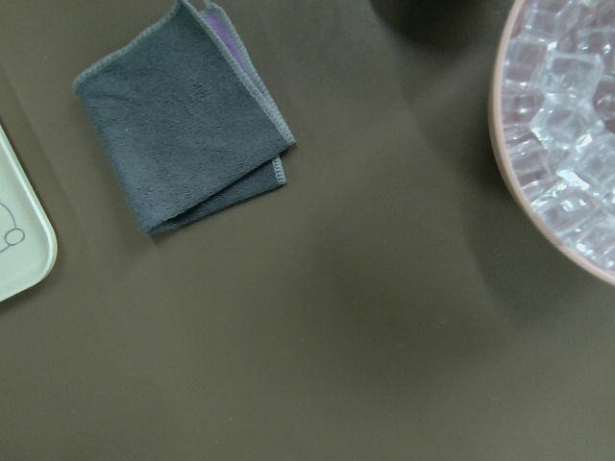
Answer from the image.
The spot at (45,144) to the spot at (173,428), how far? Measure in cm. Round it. 25
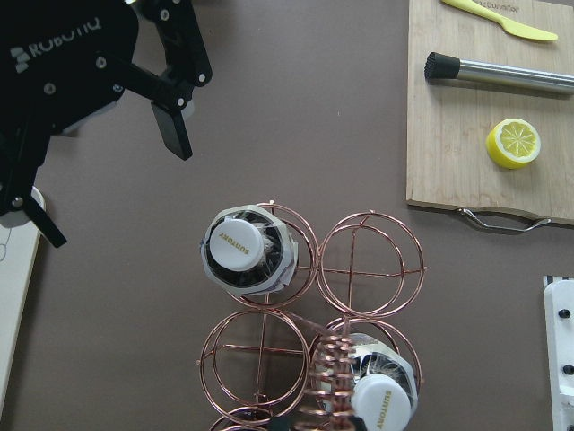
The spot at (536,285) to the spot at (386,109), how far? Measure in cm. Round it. 28
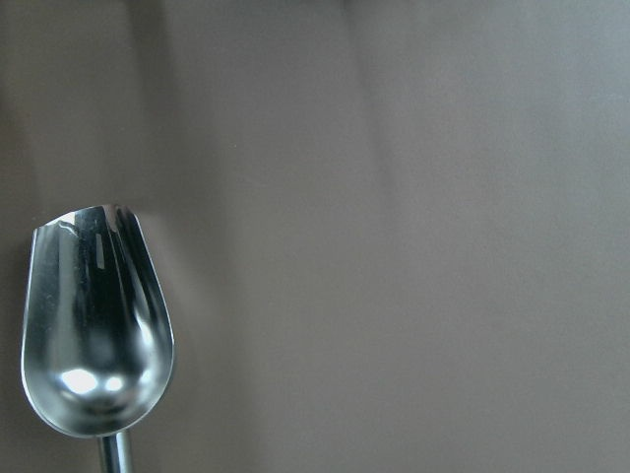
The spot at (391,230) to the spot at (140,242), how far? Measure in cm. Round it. 17
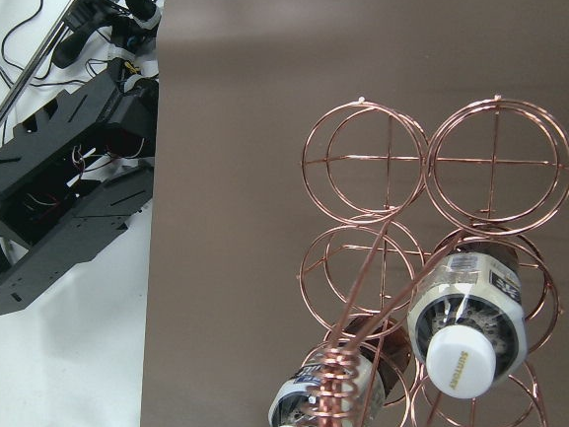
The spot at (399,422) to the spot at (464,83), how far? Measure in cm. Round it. 38
